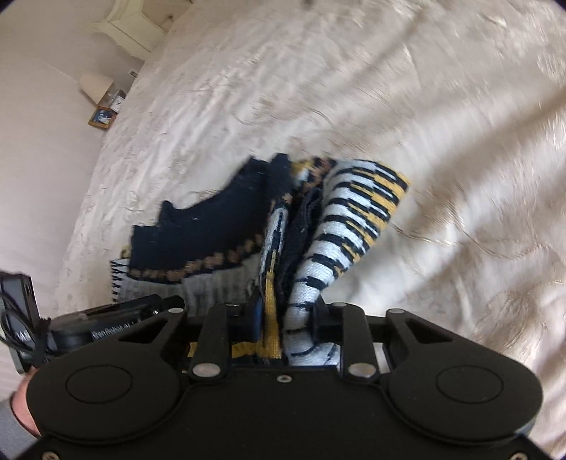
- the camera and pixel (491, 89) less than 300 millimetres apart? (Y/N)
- Y
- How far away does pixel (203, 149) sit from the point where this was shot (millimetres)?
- 374 millimetres
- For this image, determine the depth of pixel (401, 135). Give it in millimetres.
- 199 millimetres
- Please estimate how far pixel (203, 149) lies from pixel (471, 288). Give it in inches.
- 14.9 inches
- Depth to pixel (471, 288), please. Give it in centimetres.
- 13.7 centimetres
